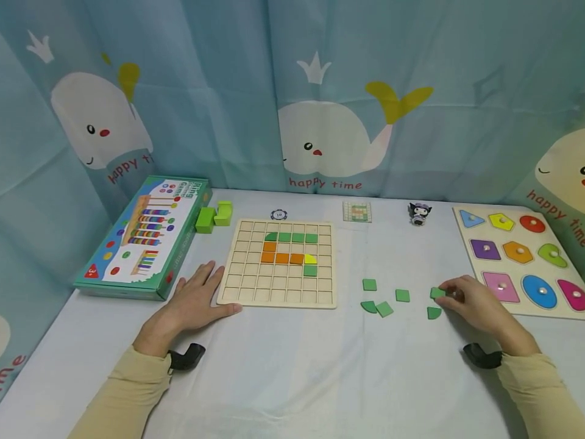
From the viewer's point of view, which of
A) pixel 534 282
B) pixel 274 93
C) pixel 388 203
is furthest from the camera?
pixel 388 203

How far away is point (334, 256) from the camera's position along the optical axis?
24.02 inches

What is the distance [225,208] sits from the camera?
2.268 feet

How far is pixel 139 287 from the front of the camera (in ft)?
1.706

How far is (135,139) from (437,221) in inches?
30.35

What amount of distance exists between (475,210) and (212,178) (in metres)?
0.664

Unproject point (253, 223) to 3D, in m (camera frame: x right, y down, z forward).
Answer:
(-0.089, 0.010, 0.673)

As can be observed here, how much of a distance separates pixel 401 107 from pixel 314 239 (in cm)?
34.2

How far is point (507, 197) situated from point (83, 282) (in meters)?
0.980

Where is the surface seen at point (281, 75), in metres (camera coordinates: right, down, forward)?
(-0.018, -0.261, 0.474)

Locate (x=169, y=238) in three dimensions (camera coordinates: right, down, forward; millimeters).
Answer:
(-240, 40, 588)

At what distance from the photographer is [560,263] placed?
1.937 feet

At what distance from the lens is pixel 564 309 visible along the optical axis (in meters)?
0.518

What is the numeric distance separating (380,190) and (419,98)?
0.856 feet

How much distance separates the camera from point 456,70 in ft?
1.529

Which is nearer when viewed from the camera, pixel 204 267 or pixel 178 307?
pixel 178 307

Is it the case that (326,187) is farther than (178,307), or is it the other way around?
(326,187)

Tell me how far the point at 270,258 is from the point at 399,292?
26.9 centimetres

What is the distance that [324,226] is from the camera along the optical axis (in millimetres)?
669

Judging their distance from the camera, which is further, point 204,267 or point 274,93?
point 204,267

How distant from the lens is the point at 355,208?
28.02 inches

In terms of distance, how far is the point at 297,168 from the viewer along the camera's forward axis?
0.660 meters

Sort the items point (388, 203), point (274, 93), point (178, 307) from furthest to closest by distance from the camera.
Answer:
point (388, 203)
point (274, 93)
point (178, 307)
